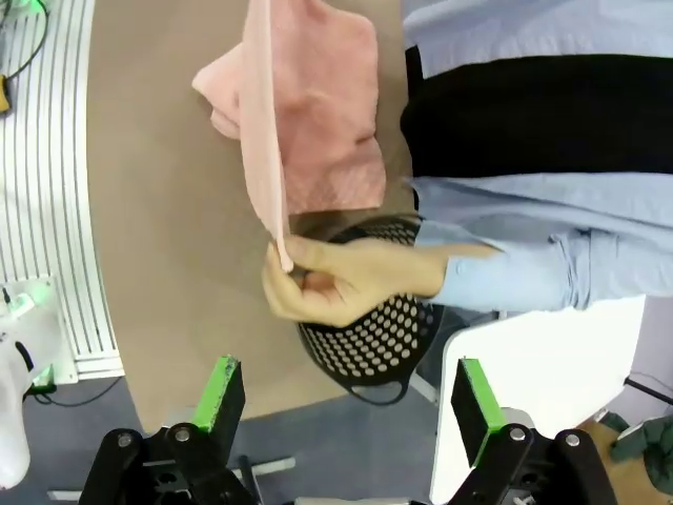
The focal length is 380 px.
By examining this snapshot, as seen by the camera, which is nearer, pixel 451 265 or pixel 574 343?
pixel 451 265

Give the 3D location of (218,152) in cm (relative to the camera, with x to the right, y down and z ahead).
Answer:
(-20.2, -18.0, 59.6)

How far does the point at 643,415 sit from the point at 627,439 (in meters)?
0.785

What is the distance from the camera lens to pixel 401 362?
57.3 centimetres

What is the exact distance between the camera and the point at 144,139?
0.547 m

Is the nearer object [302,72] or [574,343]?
[302,72]

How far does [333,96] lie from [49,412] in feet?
6.068

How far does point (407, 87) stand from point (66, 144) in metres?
0.703

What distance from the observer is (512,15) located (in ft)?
1.515

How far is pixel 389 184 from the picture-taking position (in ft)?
2.366

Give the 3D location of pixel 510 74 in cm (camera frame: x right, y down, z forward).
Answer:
(26.0, -28.1, 48.7)

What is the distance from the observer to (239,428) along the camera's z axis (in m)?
1.591

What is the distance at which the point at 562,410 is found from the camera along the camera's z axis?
112.5 cm

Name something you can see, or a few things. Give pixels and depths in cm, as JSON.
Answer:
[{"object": "dark perforated basket", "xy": [379, 336], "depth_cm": 59.8}]

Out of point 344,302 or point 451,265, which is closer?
point 344,302

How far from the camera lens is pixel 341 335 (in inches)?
23.52

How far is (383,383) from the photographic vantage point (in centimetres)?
55.2

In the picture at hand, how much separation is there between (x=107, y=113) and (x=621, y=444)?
1.936 meters
